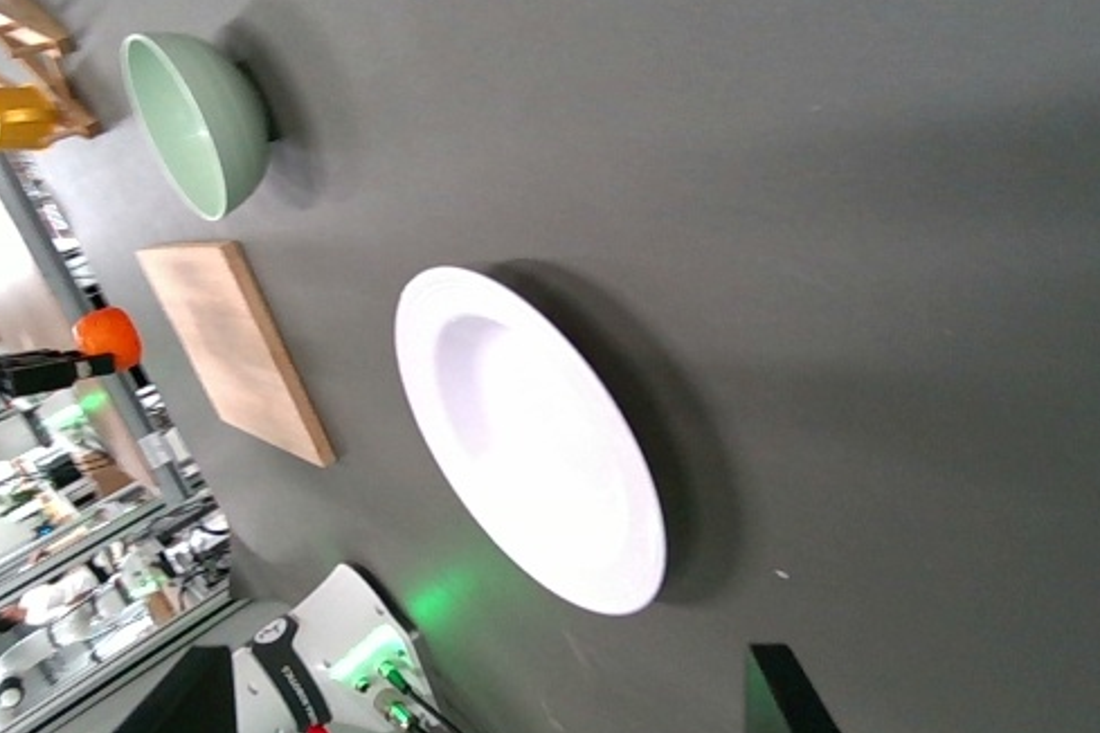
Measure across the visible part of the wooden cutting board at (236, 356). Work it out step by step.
Actual size ≈ 24.2 cm
Opposite edges: (185, 242), (277, 445)
Apparent size = sqrt((277 - 185)^2 + (445 - 242)^2) = 223 px
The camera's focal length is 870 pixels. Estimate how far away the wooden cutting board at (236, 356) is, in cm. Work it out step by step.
Depth = focal length * actual size / apparent size = 870 * 24.2 / 223 = 94.4 cm
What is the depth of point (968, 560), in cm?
32.7
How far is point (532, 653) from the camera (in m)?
0.719
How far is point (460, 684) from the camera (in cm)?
92.9
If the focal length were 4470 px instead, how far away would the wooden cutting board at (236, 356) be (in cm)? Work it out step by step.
Depth = focal length * actual size / apparent size = 4470 * 24.2 / 223 = 485.1 cm
